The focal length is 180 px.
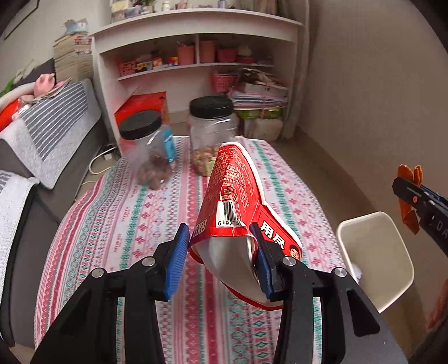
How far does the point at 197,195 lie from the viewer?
1.231ft

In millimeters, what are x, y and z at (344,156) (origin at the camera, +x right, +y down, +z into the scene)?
(591, -127, 718)

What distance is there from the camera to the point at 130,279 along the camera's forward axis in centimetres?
6.0

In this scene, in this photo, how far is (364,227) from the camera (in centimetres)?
34.1

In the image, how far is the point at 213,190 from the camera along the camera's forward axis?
0.371ft

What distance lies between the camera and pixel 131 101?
34.83 inches

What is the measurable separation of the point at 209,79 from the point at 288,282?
4.199ft

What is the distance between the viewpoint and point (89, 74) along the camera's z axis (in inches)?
27.54

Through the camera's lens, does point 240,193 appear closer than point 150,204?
Yes

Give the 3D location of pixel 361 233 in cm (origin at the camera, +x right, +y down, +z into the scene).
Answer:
(37.4, 13.5, 35.9)

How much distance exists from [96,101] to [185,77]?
622mm

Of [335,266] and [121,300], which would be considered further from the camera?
[335,266]

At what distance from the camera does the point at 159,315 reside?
7.69 inches

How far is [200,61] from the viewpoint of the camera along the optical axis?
0.866m

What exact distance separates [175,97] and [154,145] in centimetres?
97.1

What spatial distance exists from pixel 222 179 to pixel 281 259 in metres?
0.060

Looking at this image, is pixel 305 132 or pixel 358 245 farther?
pixel 305 132

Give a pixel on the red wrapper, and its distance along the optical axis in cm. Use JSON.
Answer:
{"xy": [234, 201], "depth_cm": 10.2}
